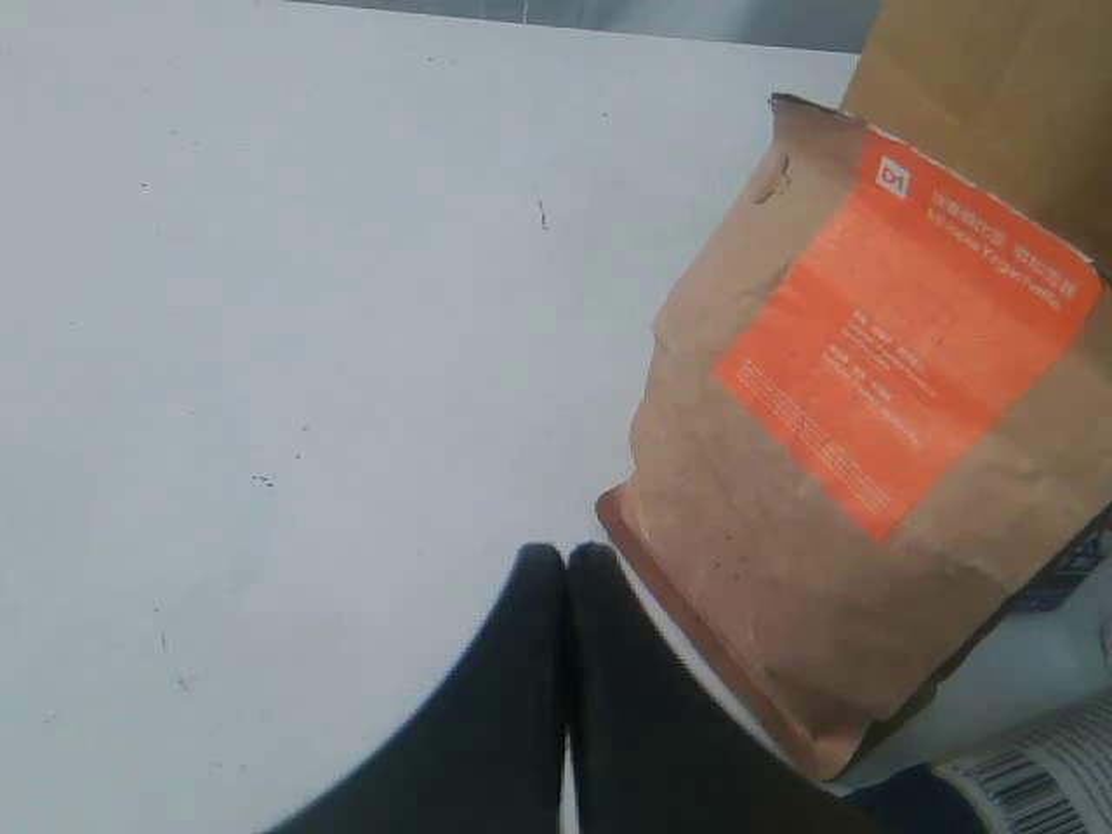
In image coordinates, must the brown paper bag @ (874,438) move up or down to reach the orange label @ (932,303)?
up
Would the orange label @ (932,303) need to be nudged right or left to be horizontally centred in the image?
left
So the gripper opens to 10 centimeters. Is the orange label @ (932,303) too wide for it? Yes or no?
no
Which direction must the brown paper bag @ (874,438) be moved, horizontally, to be centred in the photograph?
left
